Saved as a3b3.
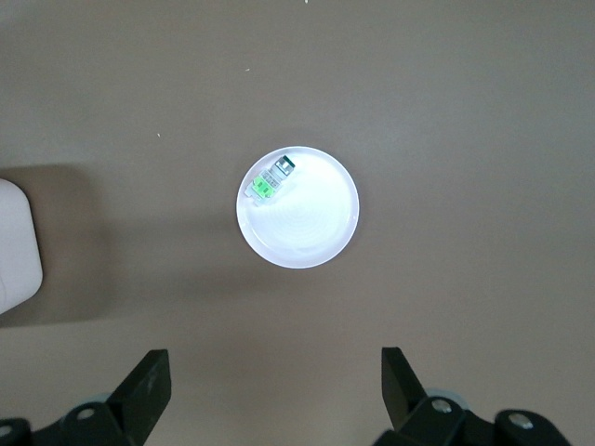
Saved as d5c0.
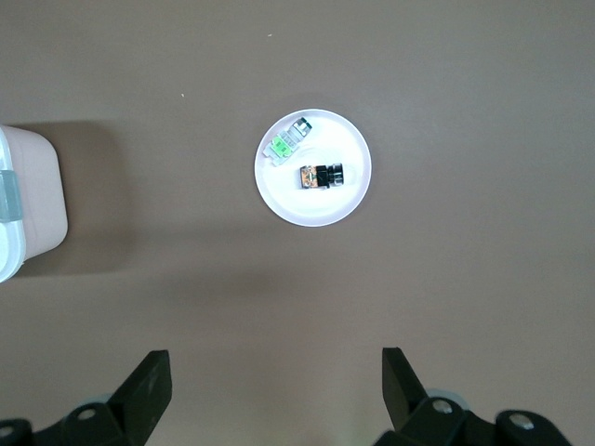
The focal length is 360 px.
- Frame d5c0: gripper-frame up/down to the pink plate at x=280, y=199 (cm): up 5
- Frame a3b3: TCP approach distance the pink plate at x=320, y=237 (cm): 40
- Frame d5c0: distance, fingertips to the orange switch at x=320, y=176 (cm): 43
